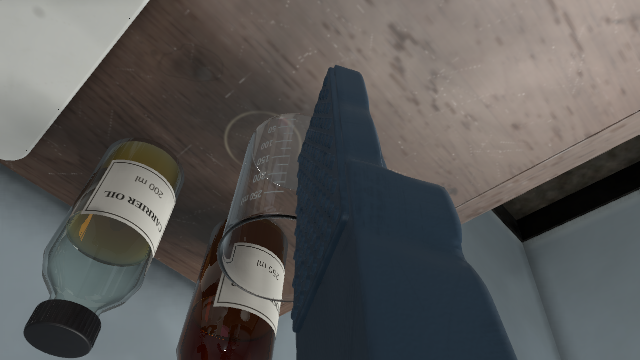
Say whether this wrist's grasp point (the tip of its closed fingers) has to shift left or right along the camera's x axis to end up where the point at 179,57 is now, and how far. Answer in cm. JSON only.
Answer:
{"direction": "left", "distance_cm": 8.1}

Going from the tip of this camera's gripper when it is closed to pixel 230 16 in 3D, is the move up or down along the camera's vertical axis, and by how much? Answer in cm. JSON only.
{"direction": "up", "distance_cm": 7.2}

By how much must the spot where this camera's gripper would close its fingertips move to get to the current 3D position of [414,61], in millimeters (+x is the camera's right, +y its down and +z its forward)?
(58, -49, 142)

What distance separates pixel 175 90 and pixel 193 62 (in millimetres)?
25

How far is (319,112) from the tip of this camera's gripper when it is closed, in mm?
16

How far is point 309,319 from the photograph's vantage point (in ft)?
0.293

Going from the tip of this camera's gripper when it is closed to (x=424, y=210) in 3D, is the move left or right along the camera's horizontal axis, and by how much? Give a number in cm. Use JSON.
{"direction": "right", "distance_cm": 2.0}

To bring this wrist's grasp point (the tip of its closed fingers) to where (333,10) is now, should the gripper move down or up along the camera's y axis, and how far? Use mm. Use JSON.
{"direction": "up", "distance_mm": 73}

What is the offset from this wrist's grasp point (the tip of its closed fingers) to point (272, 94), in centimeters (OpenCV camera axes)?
(-2.7, -3.4, 16.3)

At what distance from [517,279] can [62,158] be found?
113.4 cm

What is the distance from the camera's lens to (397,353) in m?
0.055

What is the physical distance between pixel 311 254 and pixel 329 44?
0.688 feet

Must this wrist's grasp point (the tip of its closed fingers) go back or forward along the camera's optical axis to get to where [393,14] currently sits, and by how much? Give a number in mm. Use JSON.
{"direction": "forward", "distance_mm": 125}

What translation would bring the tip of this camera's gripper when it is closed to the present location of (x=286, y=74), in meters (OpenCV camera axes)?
(-0.017, -0.044, 0.153)

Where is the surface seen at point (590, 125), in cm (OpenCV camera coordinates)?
(16.9, -3.4, 30.7)

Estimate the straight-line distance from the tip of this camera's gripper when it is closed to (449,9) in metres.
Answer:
0.159

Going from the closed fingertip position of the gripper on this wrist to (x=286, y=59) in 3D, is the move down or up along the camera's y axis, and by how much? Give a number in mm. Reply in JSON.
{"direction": "up", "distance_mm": 51}

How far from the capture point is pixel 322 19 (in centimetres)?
27.3

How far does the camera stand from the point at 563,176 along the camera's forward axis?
137.7 centimetres

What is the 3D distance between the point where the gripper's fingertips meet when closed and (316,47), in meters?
0.151
